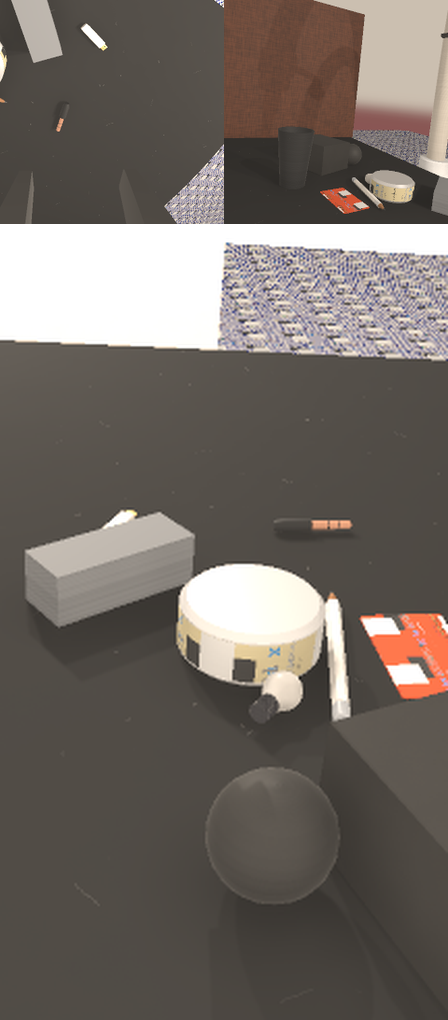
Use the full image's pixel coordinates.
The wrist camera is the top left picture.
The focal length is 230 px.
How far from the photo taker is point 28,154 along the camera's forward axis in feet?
1.348

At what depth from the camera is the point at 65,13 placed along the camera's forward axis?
28.0 centimetres

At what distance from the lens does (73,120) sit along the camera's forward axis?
38.7cm

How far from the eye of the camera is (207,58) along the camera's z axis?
382 millimetres

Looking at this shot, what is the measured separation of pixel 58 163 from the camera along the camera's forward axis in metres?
0.443

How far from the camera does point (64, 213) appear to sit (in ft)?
1.864

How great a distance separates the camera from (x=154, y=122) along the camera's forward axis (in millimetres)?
437

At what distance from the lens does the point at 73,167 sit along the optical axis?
1.511ft

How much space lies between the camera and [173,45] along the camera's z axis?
1.149 ft
